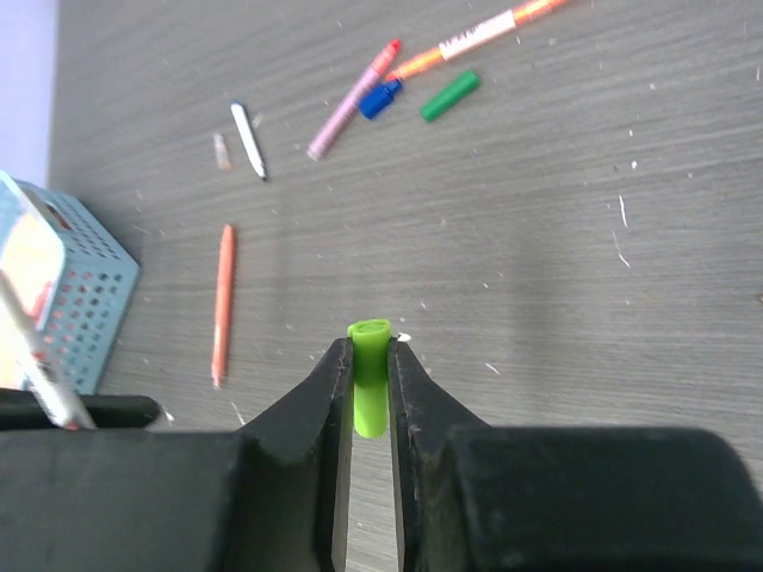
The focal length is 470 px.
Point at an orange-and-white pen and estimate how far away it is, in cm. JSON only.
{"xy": [229, 238], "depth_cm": 41.4}
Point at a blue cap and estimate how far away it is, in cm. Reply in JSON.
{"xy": [379, 98], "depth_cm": 32.8}
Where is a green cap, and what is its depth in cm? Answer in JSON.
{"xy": [370, 334], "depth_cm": 13.8}
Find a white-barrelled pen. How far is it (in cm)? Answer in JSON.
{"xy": [240, 113], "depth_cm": 41.7}
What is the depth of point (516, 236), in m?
0.280
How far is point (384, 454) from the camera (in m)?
0.322
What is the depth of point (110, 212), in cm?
54.8
